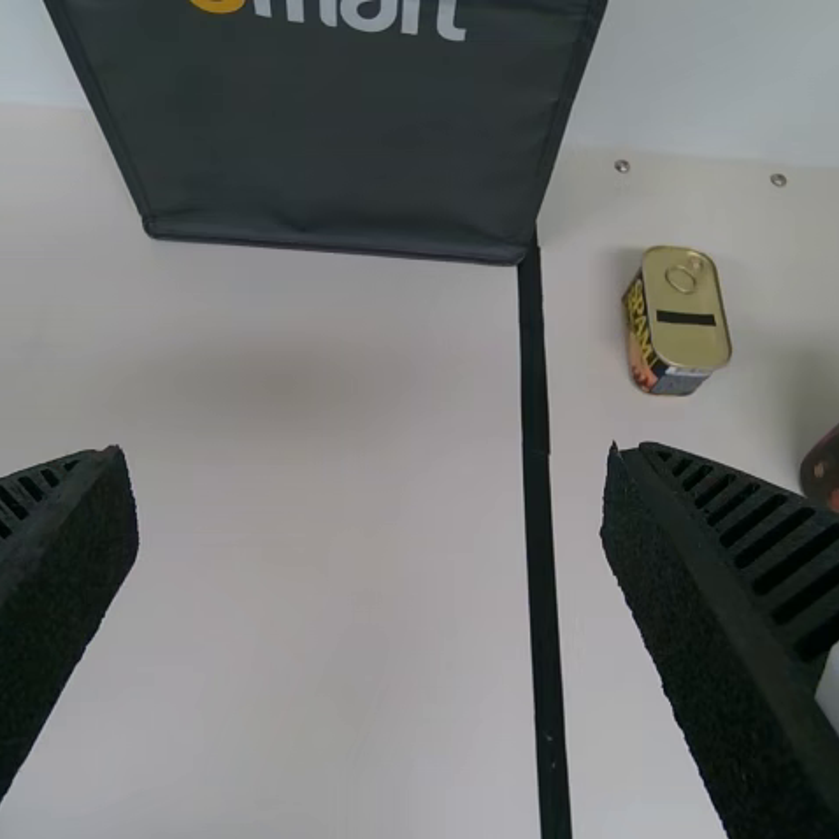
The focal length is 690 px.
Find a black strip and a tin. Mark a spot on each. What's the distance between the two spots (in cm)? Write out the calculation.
Black strip: at (532, 351), depth ≈ 50.8 cm
Tin: at (673, 299), depth ≈ 48.2 cm
Offset in the image plane ≈ 10.1 cm
Depth offset = 50.8 - 48.2 = 2.6 cm
Straight-line distance = sqrt(offset in the image plane^2 + depth offset^2) = sqrt(10.1^2 + 2.6^2) = 10.4 cm
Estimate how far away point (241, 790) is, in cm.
37.6
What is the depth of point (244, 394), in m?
0.48
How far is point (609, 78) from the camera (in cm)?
54.4
